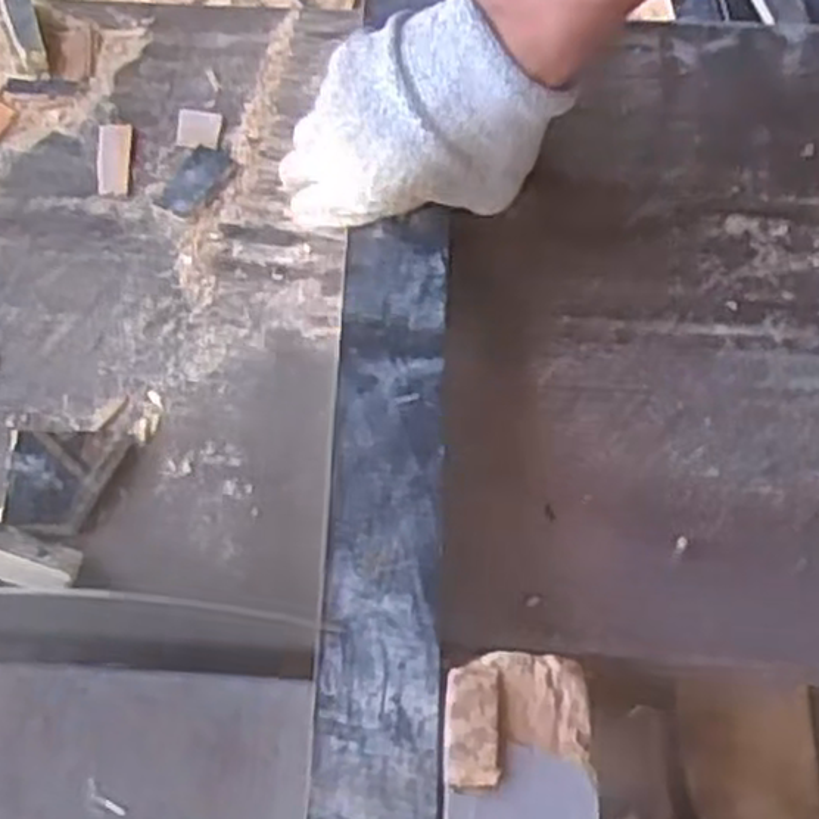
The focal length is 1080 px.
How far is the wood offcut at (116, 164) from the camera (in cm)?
57.8
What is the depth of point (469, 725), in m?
0.391
